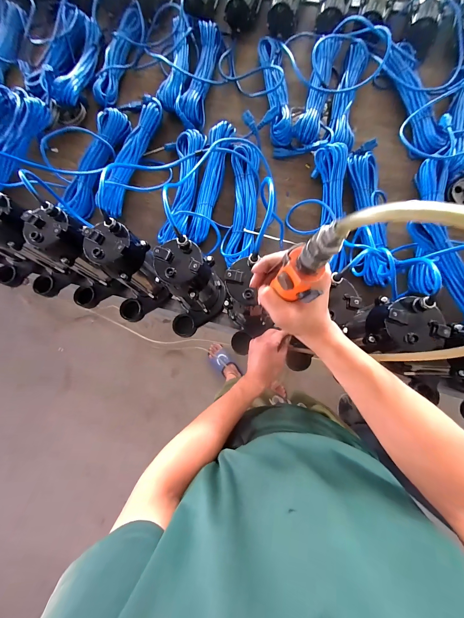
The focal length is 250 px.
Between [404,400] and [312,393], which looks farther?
[312,393]

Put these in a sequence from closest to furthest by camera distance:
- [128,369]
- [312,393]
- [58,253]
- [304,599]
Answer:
[304,599], [58,253], [312,393], [128,369]

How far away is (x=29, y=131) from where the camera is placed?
0.754 m

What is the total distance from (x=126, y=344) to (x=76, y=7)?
1324 mm

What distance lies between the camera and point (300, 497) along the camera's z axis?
0.279 m

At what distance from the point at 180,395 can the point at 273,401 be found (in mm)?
1015

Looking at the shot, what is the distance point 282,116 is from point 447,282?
602 mm

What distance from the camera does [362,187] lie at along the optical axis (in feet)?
2.155

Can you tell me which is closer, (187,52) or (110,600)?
(110,600)

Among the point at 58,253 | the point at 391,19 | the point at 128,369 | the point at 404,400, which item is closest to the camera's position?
the point at 404,400

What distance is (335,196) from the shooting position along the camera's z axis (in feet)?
2.138

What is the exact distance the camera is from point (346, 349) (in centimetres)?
30.8

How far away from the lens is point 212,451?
404mm

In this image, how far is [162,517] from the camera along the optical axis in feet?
1.032

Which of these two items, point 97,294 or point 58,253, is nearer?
point 58,253

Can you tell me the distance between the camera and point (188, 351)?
1433mm

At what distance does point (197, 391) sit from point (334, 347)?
1.264 meters

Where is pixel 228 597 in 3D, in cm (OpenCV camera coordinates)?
(-0.3, 22.2, 19.6)

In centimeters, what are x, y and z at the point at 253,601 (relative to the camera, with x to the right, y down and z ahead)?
(1.6, 22.6, 19.6)

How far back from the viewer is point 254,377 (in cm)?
50.3

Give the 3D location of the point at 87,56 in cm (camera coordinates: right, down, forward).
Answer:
(-46.8, -82.0, 82.5)

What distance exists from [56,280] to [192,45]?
0.845 meters

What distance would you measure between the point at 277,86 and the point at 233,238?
48.1 cm
